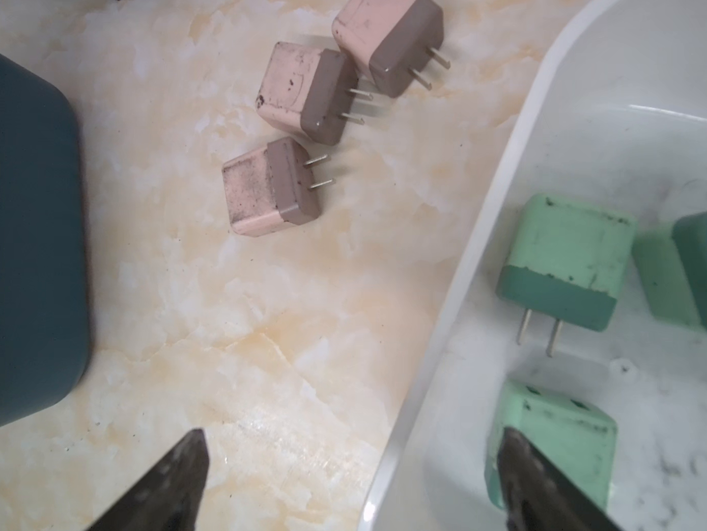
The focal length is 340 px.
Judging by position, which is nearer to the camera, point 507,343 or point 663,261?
point 663,261

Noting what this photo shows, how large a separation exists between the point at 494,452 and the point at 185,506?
12.4 cm

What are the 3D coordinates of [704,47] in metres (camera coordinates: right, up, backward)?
(0.134, 0.077, -0.129)

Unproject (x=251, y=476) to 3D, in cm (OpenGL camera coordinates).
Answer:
(-6.0, -11.6, -20.2)

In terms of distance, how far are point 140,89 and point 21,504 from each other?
294 mm

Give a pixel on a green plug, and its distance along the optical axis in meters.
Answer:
(557, 443), 0.136 meters

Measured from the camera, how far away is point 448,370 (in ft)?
0.58

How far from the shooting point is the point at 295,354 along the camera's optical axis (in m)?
0.20

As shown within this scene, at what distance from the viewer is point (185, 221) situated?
9.00 inches

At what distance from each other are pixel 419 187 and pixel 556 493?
144 mm

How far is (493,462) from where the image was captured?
149mm

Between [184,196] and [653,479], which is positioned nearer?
[653,479]

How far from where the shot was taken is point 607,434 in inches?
5.23

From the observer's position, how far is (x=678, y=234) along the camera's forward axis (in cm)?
12.4

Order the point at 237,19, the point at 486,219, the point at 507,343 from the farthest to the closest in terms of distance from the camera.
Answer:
the point at 237,19
the point at 507,343
the point at 486,219

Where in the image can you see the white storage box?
(456, 283)

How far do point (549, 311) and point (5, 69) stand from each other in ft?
1.05

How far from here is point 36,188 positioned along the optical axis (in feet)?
0.70

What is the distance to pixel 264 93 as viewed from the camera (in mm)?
189
